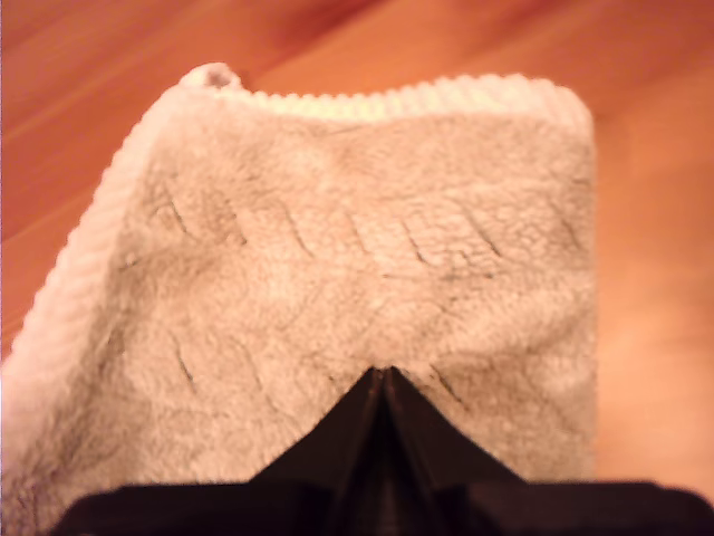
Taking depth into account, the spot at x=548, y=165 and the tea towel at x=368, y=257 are 5cm apart.
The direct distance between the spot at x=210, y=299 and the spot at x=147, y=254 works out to 2cm.
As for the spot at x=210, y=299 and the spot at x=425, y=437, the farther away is the spot at x=210, y=299.
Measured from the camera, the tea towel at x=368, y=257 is 14cm away.
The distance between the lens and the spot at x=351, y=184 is 15cm.
